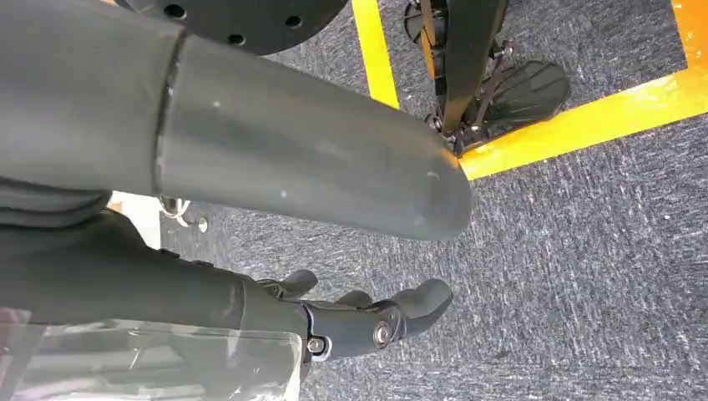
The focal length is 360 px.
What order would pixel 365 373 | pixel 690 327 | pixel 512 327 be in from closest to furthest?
pixel 690 327, pixel 512 327, pixel 365 373

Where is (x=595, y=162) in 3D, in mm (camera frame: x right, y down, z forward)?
(327, -55, 486)

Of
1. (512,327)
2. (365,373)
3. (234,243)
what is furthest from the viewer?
(234,243)

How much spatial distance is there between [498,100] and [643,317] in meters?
0.348

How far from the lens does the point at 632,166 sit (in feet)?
1.511

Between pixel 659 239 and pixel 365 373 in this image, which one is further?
pixel 365 373

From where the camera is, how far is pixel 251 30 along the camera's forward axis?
0.186 metres

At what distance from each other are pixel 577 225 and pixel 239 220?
788mm

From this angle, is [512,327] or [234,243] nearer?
[512,327]

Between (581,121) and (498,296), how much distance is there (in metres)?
0.283

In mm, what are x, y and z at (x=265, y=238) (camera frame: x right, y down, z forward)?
(-227, 90, 918)

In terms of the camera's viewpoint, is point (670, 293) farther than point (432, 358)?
No

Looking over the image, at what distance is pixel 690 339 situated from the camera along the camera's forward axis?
0.427 meters

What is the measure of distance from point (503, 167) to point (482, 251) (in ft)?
0.455

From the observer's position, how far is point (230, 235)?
1.007m

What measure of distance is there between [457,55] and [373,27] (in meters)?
0.437

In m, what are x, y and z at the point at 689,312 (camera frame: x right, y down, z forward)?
(0.400, 0.130, 0.428)

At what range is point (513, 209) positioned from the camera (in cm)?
55.2

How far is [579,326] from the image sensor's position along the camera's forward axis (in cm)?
49.5

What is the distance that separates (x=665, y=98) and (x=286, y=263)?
748mm

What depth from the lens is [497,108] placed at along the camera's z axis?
0.543m

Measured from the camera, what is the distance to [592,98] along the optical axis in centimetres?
48.8

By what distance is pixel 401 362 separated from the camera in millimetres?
674
